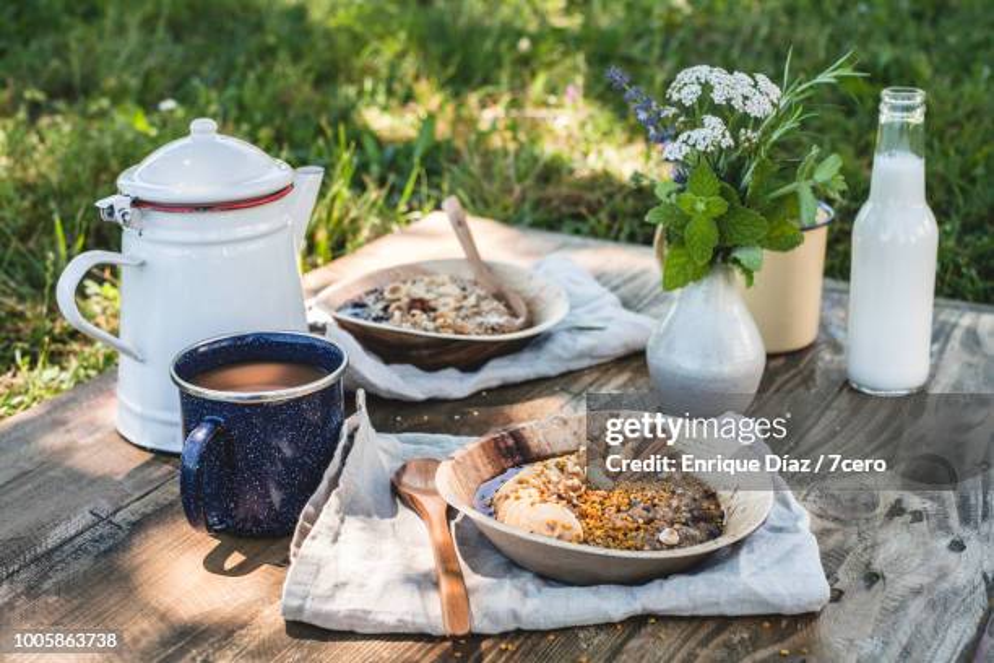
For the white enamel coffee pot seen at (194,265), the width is eight inches.
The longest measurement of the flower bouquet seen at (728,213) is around eight inches.
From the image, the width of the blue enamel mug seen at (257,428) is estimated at four inches.
